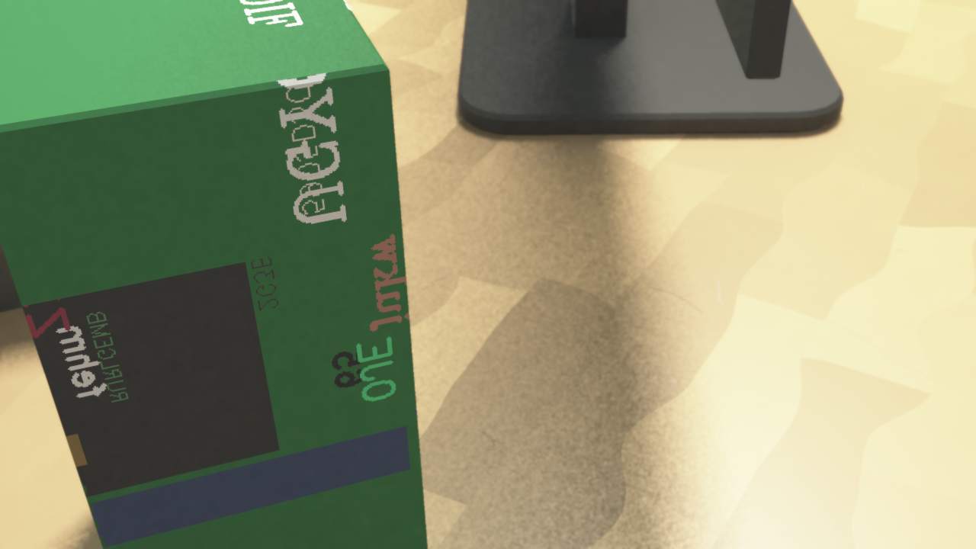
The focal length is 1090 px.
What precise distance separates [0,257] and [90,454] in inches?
7.90

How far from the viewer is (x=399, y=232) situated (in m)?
0.186

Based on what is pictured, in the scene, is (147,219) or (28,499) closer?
(147,219)

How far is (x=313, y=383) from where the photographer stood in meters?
0.198

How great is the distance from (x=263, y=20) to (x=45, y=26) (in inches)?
1.45

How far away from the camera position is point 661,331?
0.359 meters

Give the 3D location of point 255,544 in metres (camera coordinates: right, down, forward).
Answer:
(-0.046, 0.053, 0.215)

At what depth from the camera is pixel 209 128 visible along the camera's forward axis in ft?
0.541

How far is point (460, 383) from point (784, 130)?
0.207 metres

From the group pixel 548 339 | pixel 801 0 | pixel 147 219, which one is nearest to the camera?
pixel 147 219

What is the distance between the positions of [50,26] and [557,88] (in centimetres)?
32.2

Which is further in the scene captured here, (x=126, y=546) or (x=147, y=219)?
(x=126, y=546)

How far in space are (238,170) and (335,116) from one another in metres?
0.017

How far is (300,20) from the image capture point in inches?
7.25

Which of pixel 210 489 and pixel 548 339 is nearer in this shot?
pixel 210 489

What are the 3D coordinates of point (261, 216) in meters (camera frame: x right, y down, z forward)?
(-0.036, -0.009, 0.176)

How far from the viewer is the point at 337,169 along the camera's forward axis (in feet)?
0.577

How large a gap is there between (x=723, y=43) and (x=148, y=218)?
40.2 cm

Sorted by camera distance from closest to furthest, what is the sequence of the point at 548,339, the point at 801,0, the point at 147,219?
1. the point at 147,219
2. the point at 548,339
3. the point at 801,0

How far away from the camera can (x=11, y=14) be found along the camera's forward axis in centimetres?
18.9

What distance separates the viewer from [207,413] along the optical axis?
0.194 meters

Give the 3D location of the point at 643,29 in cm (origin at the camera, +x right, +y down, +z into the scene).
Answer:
(7.6, -12.0, 53.8)

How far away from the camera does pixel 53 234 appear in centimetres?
16.6
